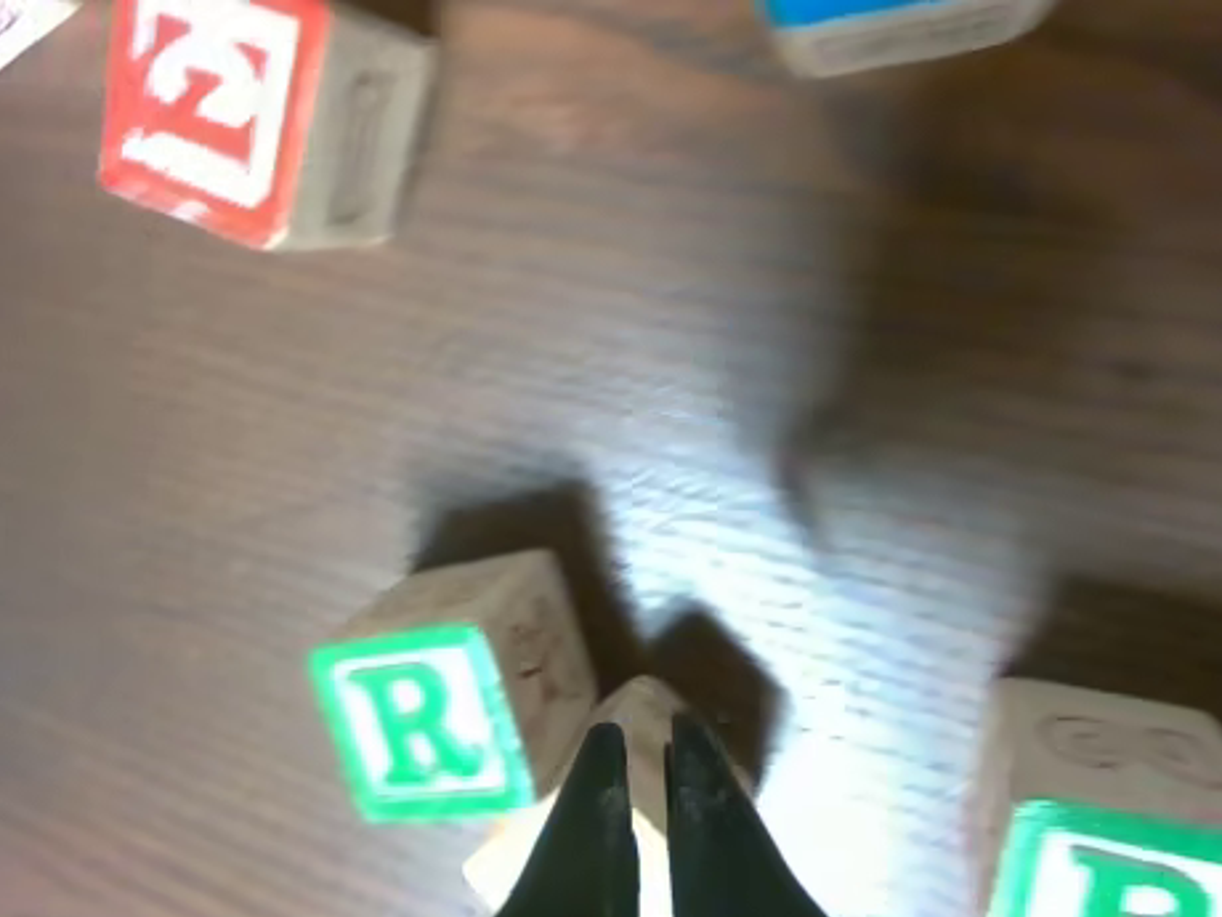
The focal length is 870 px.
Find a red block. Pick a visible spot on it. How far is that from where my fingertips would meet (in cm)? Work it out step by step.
Where the fingertips would meet: pixel (622, 791), depth ≈ 9.5 cm
Red block: pixel (219, 97), depth ≈ 10.7 cm
Ahead = object depth - fingertip depth = 10.7 - 9.5 = 1.2 cm
Right of the fingertips ≈ -5.0 cm
Down from the fingertips ≈ -8.2 cm
Total distance = sqrt(ahead^2 + right^2 + down^2) = sqrt(1.2^2 + (-5.0)^2 + (-8.2)^2) = 9.7 cm
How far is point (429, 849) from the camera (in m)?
0.169
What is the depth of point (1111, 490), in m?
0.118
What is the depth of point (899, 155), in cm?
11.5
